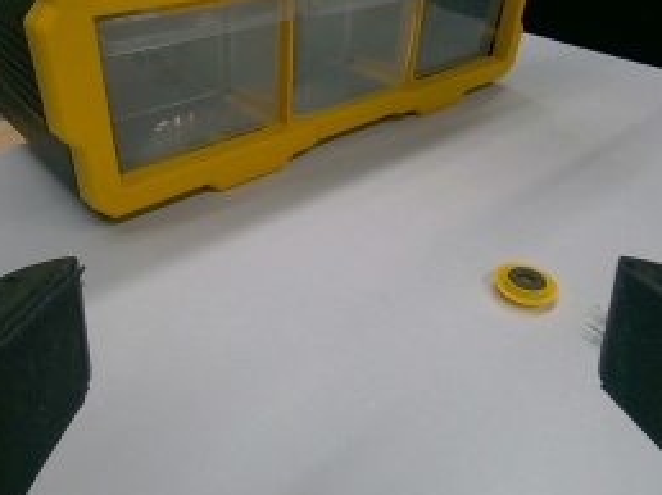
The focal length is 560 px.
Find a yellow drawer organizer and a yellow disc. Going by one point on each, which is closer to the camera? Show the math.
Yellow drawer organizer: pixel (188, 55), depth ≈ 29.4 cm
Yellow disc: pixel (524, 283), depth ≈ 26.5 cm
Depths: 26.5 < 29.4
Closer: yellow disc
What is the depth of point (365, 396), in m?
0.216
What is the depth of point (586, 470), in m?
0.192
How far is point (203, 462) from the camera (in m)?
0.191
